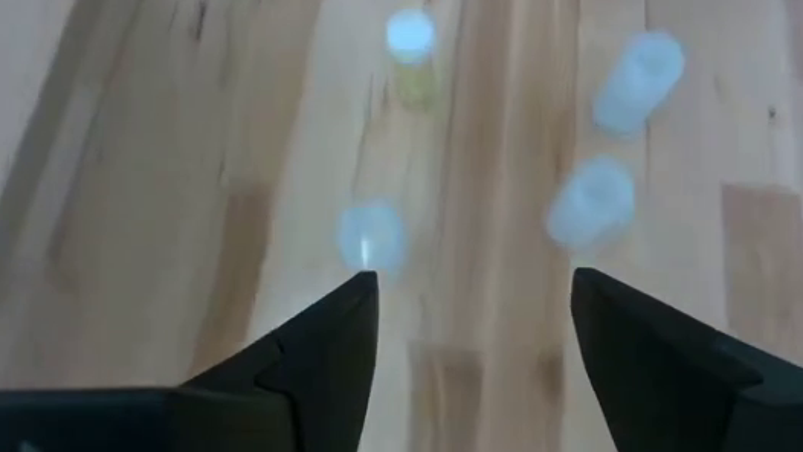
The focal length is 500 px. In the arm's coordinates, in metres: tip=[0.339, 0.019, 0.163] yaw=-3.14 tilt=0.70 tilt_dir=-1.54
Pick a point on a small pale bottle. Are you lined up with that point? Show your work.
Small pale bottle: pixel (409, 25)
Where the gripper would land if it went straight down: (457, 351)
Offset right in the picture ≈ -0.024 m
Offset up in the picture ≈ 0.160 m
Picture right, in the arm's axes = (cos(yaw), sin(yaw)) = (cos(-3.14), sin(-3.14)) = (-1.000, -0.002)
Picture up, in the arm's axes = (-sin(yaw), cos(yaw)) = (0.002, -1.000)
Move = offset right × picture right + offset up × picture up = -0.024 × (-1.000, -0.002) + 0.160 × (0.002, -1.000) = (0.024, -0.160) m
Target = tip + move = (0.339, 0.019) + (0.024, -0.160) = (0.363, -0.141) m
Length of the move = √(0.024² + (-0.160)²) = 0.162 m
Lined up (within 0.02 m)? 0.162 ≥ 0.02, so no
